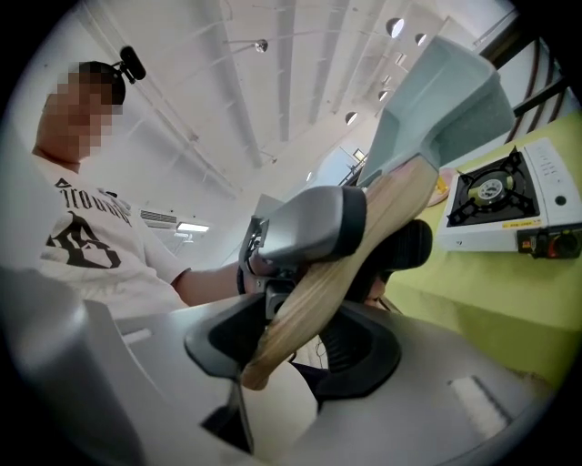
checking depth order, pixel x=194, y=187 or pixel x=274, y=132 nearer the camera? Pixel x=194, y=187
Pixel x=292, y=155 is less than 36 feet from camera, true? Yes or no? Yes
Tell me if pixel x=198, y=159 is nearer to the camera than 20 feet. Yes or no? Yes
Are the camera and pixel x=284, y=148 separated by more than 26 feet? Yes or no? No
